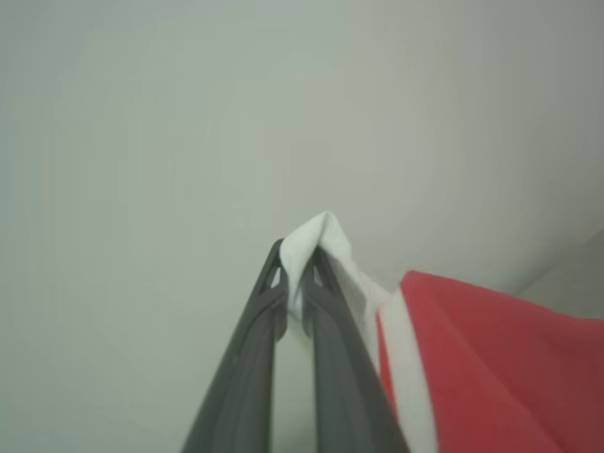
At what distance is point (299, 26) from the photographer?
1.475 ft

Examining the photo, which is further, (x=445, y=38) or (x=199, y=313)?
(x=445, y=38)

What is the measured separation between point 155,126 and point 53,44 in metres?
0.147

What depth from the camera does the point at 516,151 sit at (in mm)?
608

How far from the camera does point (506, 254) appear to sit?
2.054 feet

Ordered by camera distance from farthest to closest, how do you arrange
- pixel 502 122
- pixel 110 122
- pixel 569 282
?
1. pixel 502 122
2. pixel 569 282
3. pixel 110 122

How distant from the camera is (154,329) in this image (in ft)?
1.400

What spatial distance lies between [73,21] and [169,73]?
0.123 meters

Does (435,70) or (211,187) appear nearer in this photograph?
(211,187)

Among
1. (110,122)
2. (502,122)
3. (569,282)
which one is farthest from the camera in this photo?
(502,122)

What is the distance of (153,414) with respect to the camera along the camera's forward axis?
43.6cm

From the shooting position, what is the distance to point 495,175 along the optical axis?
597mm

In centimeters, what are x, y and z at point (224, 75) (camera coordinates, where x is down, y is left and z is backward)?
(-20.9, 10.7, -42.4)

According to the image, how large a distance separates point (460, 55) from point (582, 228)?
0.495 meters

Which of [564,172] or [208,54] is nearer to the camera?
[208,54]

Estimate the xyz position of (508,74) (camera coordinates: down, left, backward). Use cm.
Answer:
(-28.4, -38.5, -58.1)

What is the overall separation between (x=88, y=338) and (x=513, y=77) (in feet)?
2.757

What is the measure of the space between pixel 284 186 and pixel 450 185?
0.311 meters

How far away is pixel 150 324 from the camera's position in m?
0.424

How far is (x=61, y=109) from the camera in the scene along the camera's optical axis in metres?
0.366

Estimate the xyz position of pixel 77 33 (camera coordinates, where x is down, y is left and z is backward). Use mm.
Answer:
(-237, 274, -362)

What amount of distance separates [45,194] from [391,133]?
20.00 inches

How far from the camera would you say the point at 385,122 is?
0.512m
